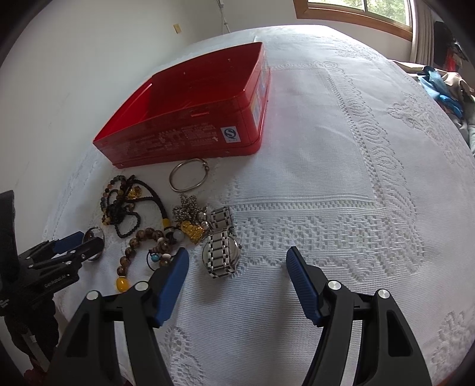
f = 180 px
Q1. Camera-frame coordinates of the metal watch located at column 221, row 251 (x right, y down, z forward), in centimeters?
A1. -1.1, 3.4, 12.6

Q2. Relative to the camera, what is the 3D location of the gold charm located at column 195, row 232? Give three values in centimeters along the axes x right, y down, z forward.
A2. -3.6, 2.6, 15.2

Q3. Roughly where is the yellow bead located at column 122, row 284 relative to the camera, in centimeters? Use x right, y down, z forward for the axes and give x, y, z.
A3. -11.3, 8.1, 14.1

